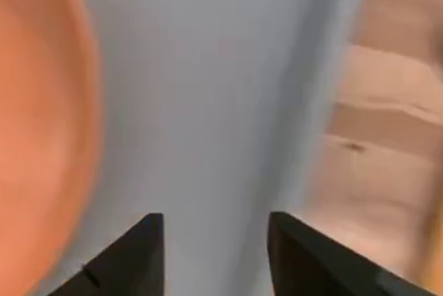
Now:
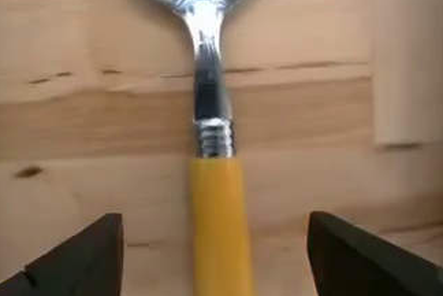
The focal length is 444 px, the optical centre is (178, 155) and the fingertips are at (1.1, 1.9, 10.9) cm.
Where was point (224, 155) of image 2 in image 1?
out of view
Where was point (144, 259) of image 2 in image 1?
[394, 211]
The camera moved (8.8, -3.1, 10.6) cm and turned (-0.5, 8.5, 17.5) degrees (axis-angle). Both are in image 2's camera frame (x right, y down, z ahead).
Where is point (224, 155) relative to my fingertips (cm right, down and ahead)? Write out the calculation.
In image 1: out of view, so can't triangulate
Depth by eye ≈ 11.4 cm
Right of the camera = (x - centre x) × depth / focal length = (224 - 178) × 11.4 / 444 = 1.2 cm
Down from the camera = (y - centre y) × depth / focal length = (155 - 155) × 11.4 / 444 = 0.0 cm
From the fingertips = (right, down, depth) - fingertips = (1.2, 0.0, 11.4) - (1.1, 1.9, 10.9) = (0.1, -1.9, 0.5) cm
Is that point where the fingertips would close? maybe
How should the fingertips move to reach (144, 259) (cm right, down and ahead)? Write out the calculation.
In image 1: (394, 211)
Lens distortion: small
Without the rotation = (394, 211) rotated by (0.5, -8.5, -17.5) degrees = (324, 150)
Parallax in x = 324 - 144 = 180 px
Pixels from centre = 324 - 178 = 146 px
Depth = (focal length × move right - pixels from centre × move ahead) / parallax = (444 × 8.8 - 146 × 10.6) / 180 = (3907.2 - 1547.6) / 180 = 2359.6 / 180 = 13.1 cm
Right of the camera = (x - centre x) × depth / focal length = (144 - 178) × 13.1 / 444 = -1.0 cm
Down from the camera = (y - centre y) × depth / focal length = (259 - 155) × 13.1 / 444 = 3.1 cm
From the fingertips = (right, down, depth) - fingertips = (-1.0, 3.1, 13.1) - (1.1, 1.9, 10.9) = (-2.1, 1.2, 2.2) cm
Is that point where the fingertips would close? no
